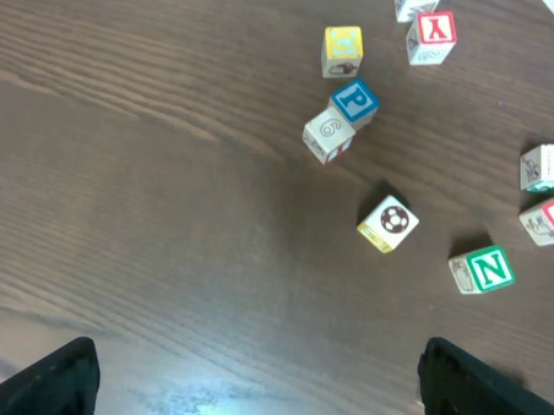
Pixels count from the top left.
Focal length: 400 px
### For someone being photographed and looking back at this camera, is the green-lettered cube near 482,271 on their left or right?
left

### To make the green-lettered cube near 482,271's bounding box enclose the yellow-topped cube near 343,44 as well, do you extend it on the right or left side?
left

